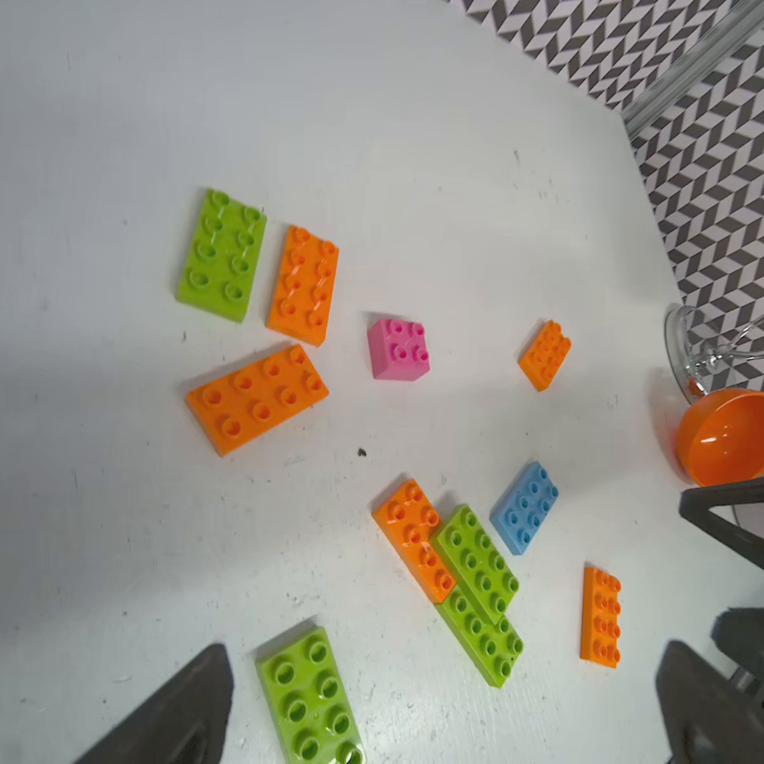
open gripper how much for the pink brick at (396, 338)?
3.6 cm.

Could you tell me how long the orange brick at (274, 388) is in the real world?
6.3 cm.

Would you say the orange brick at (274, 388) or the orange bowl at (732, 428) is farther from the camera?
The orange bowl.

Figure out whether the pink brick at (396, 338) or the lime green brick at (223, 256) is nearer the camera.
The lime green brick.

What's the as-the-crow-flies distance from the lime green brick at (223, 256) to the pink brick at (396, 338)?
10.6 cm.

